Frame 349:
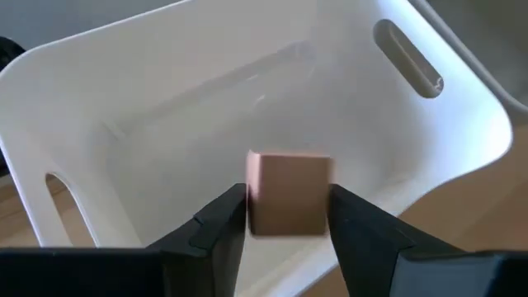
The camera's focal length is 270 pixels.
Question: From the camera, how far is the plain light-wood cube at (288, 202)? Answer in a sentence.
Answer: From the viewpoint of this photo, the plain light-wood cube at (288, 202) is 91 mm away.

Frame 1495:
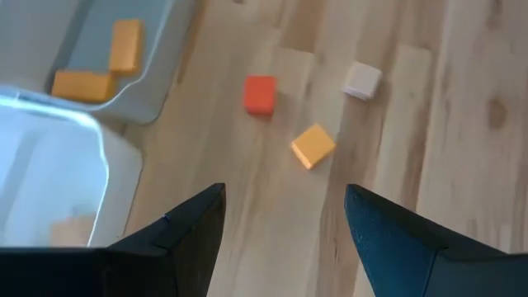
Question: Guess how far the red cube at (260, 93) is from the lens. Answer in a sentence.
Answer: The red cube at (260, 93) appears at a camera distance of 260 mm.

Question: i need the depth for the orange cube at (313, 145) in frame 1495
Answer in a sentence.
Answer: The camera is separated from the orange cube at (313, 145) in frame 1495 by 248 mm.

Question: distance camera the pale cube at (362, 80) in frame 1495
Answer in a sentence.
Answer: The camera sees the pale cube at (362, 80) in frame 1495 at a depth of 273 mm.

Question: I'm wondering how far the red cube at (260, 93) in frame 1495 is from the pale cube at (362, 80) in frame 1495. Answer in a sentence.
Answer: From the pale cube at (362, 80) in frame 1495 to the red cube at (260, 93) in frame 1495 it is 107 mm.

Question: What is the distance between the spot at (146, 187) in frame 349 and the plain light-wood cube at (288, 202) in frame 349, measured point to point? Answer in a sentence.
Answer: The 3D distance between the spot at (146, 187) in frame 349 and the plain light-wood cube at (288, 202) in frame 349 comes to 115 mm.

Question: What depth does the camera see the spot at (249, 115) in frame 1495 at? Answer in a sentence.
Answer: Relative to the camera, the spot at (249, 115) in frame 1495 sits at a depth of 287 mm.

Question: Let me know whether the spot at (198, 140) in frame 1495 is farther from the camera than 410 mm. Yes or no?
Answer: no

